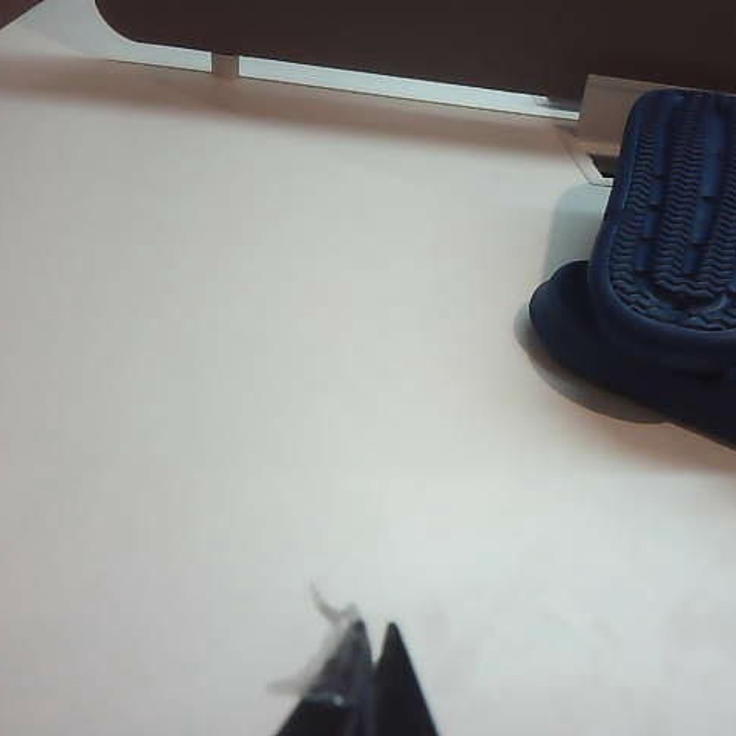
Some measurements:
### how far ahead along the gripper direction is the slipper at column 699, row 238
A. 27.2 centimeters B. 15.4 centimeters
A

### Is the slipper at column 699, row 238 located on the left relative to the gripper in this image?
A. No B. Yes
A

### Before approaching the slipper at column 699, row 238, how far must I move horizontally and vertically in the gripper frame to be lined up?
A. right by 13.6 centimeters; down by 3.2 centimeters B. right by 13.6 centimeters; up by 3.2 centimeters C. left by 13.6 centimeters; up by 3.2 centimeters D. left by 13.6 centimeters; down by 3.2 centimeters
A

